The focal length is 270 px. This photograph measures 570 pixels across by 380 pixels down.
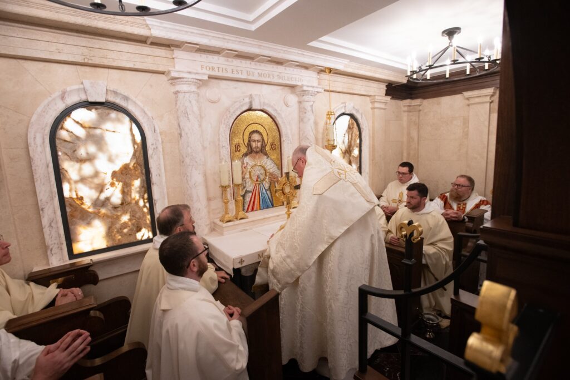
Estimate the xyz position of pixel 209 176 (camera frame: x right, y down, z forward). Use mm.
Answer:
(-1226, -215, 4359)

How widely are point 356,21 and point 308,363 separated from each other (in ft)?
15.3

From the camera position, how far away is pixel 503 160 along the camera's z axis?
1.10 m

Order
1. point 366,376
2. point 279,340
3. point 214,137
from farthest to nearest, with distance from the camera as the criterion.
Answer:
point 214,137 > point 279,340 > point 366,376

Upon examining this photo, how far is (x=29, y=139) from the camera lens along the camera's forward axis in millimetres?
3012

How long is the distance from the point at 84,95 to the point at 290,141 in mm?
3119

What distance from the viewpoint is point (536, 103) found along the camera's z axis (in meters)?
0.75

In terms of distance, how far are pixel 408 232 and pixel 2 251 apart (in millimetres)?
3243

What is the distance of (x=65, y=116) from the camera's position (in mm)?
3248

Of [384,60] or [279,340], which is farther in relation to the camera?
[384,60]

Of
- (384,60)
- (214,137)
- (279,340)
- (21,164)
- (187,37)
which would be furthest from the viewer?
(384,60)

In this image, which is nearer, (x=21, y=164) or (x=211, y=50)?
(x=21, y=164)

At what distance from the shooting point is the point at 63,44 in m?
3.08

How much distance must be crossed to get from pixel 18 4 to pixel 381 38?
16.3ft

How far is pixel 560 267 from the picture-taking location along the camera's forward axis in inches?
29.5

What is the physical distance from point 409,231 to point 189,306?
1.38 m

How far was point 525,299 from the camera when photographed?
821 mm

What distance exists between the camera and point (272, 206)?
5.05 meters

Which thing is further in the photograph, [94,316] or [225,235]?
[225,235]

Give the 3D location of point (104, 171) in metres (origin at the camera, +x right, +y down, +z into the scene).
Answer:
(-2.37, -0.25, 3.56)

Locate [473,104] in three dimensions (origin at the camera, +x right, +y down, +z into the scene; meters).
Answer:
(4.75, -2.14, 6.79)

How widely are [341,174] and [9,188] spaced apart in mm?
3615

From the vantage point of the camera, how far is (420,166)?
794 centimetres
